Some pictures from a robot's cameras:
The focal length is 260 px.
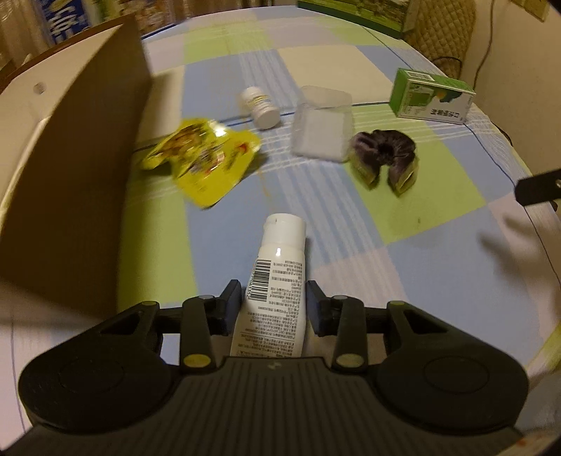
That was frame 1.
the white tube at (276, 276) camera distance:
139 millimetres
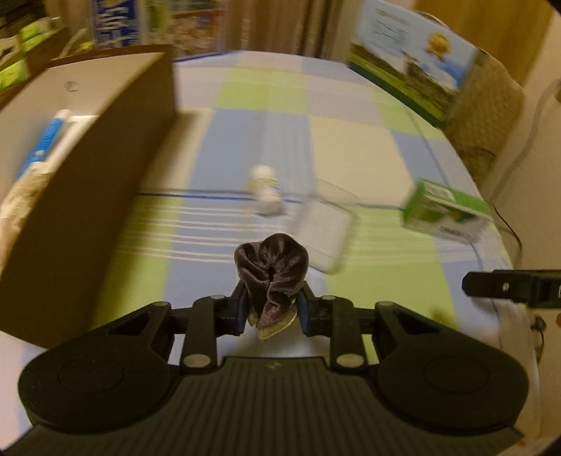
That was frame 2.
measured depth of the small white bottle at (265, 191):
254 millimetres
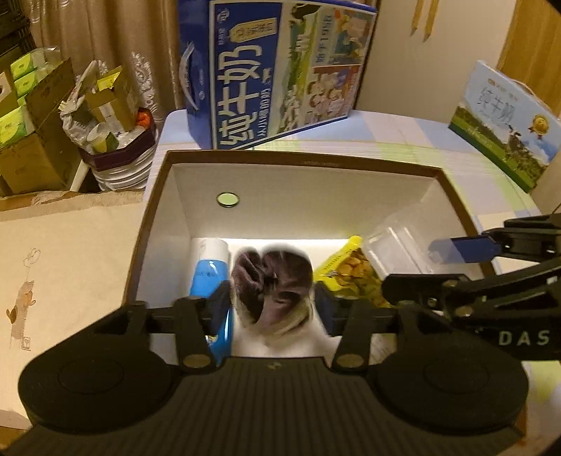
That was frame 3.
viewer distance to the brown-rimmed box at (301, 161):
197 millimetres
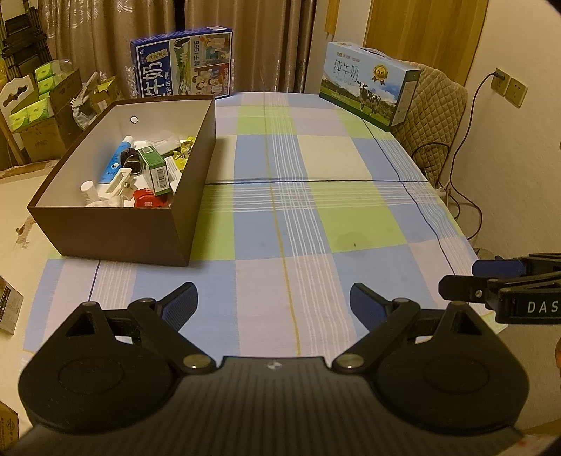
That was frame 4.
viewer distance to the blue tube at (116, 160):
481 millimetres
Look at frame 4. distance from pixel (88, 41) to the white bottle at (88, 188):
1603 millimetres
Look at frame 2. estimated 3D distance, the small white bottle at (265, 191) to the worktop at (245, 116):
168 millimetres
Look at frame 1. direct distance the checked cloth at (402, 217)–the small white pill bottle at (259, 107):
170 millimetres
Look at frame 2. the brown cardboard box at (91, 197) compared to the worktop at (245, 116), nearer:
the brown cardboard box
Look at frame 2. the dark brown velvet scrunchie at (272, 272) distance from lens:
129 millimetres
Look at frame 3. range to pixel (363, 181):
215 millimetres
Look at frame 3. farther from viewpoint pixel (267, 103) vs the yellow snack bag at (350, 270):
pixel (267, 103)
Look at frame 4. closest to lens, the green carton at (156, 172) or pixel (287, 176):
the green carton at (156, 172)
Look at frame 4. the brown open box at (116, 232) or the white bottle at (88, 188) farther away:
the white bottle
